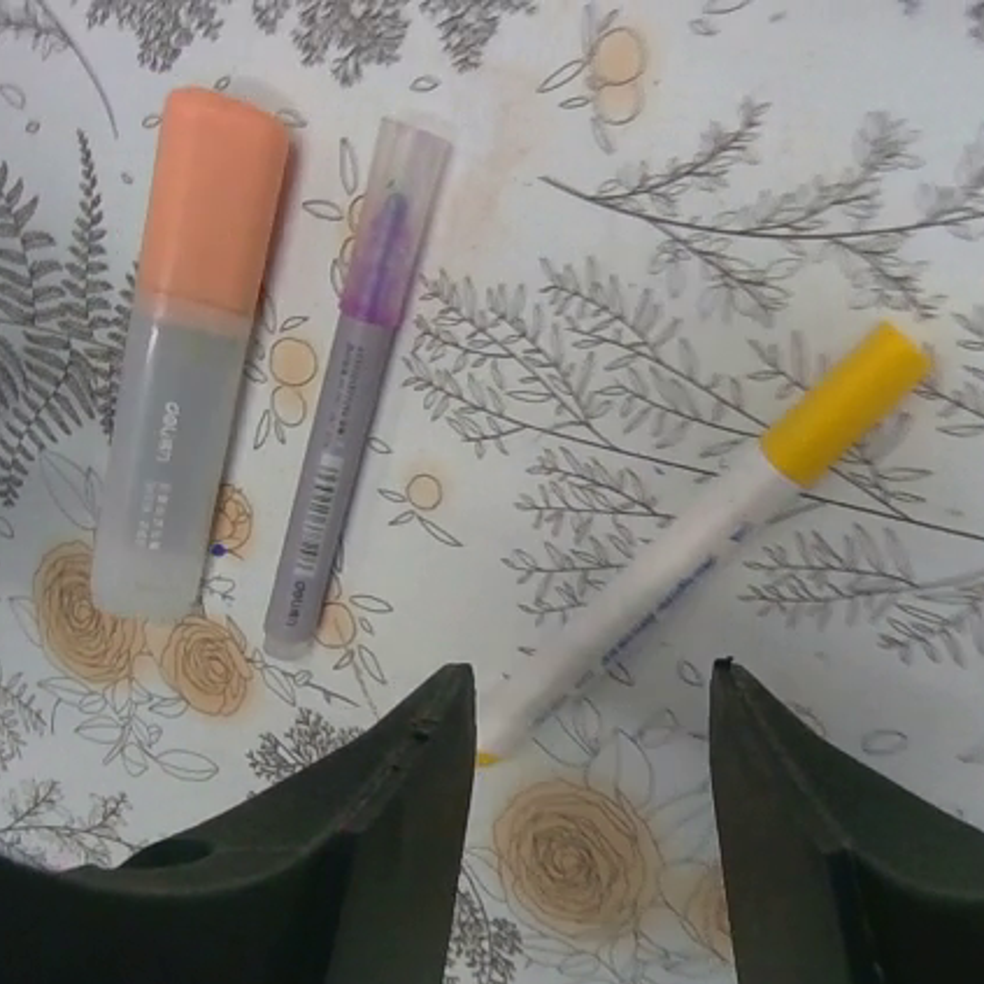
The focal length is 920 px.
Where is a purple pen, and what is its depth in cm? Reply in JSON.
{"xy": [410, 157], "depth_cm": 17.5}
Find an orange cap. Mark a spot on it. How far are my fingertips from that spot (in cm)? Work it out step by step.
Where the fingertips would meet: at (592, 686), depth: about 14.9 cm
Orange cap: at (219, 152), depth: about 18.1 cm
Ahead = object depth - fingertip depth = 18.1 - 14.9 = 3.2 cm
Right of the fingertips: about -7.5 cm
Down from the fingertips: about -10.2 cm
Total distance = sqrt(ahead^2 + right^2 + down^2) = sqrt(3.2^2 + (-7.5)^2 + (-10.2)^2) = 13.1 cm
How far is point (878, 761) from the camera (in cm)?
17.6
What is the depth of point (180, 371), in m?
0.200
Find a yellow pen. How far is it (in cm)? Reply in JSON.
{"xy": [887, 366], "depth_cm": 15.3}
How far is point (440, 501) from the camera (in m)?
0.198
